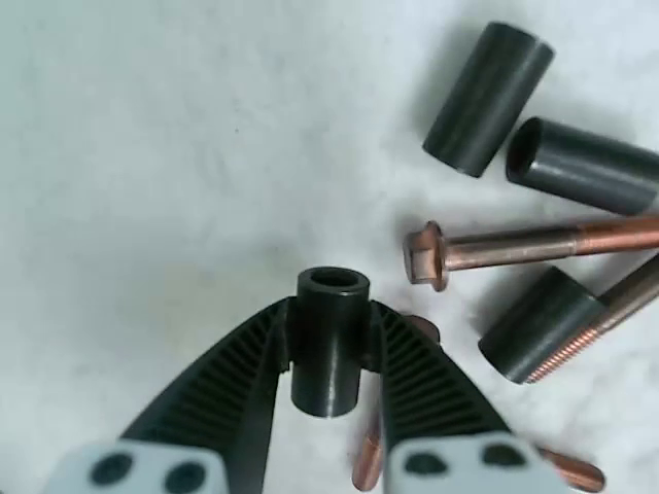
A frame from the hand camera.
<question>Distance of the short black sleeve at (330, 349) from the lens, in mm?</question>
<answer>120 millimeters.</answer>
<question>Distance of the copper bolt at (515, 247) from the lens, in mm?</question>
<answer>132 millimeters.</answer>
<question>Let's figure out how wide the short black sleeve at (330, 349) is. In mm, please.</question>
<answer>Roughly 20 millimeters.</answer>
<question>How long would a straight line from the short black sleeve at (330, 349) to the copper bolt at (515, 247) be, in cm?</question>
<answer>Somewhere around 6.0 centimeters.</answer>
